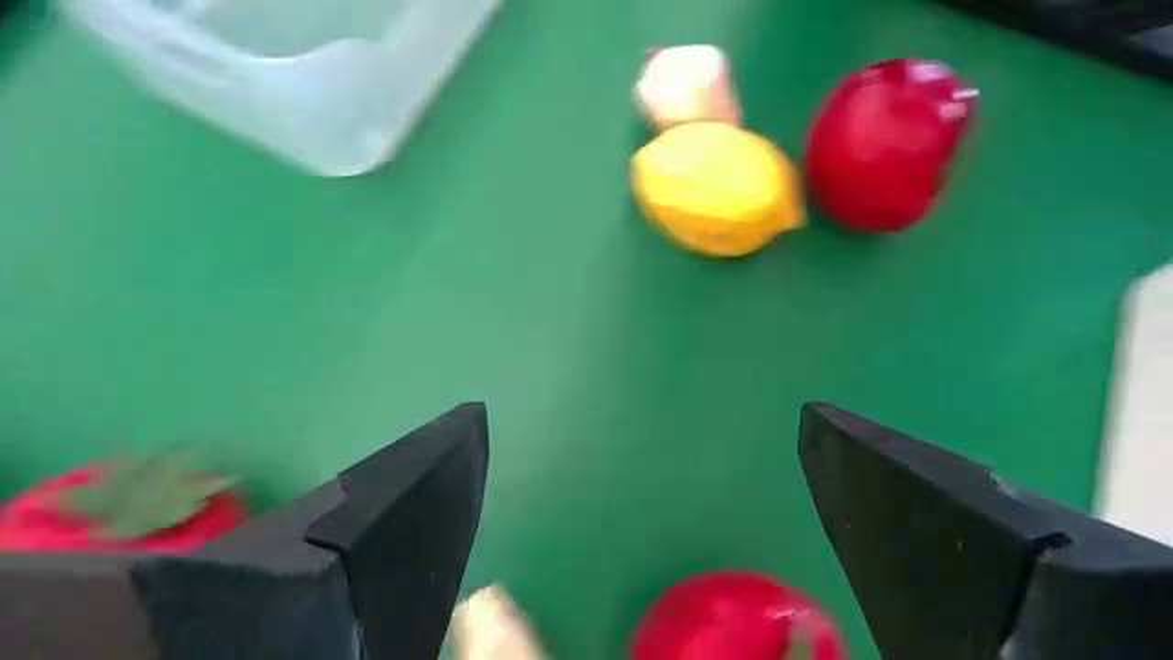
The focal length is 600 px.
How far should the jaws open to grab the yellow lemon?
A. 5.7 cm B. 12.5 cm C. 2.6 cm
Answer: A.
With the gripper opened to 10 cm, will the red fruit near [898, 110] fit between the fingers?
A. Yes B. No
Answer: A.
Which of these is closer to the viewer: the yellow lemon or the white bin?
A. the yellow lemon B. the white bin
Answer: B.
